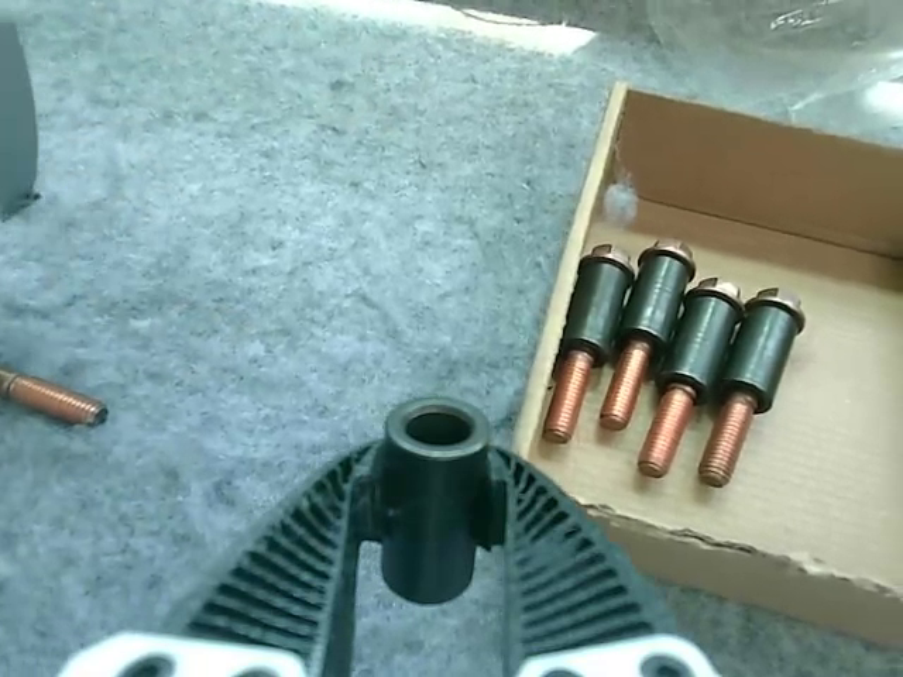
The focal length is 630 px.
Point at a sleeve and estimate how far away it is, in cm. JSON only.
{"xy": [428, 514], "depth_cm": 11.0}
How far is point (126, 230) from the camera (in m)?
0.242
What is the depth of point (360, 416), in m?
0.206
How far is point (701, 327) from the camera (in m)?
0.210
